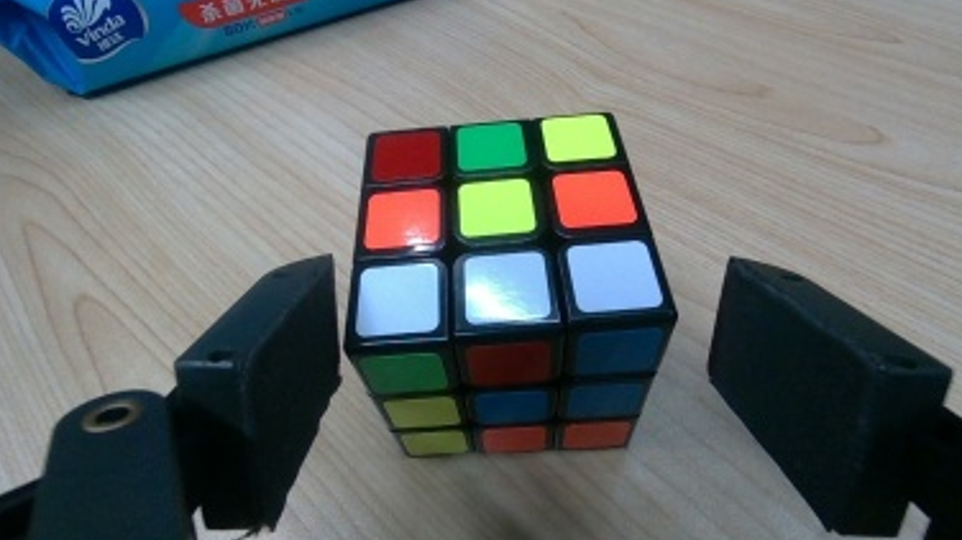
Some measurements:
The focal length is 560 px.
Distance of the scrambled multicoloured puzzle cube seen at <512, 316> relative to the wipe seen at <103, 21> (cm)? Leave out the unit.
22.9
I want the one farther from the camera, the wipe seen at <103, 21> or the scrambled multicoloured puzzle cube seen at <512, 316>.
wipe
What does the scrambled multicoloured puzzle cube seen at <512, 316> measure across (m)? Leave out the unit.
0.047
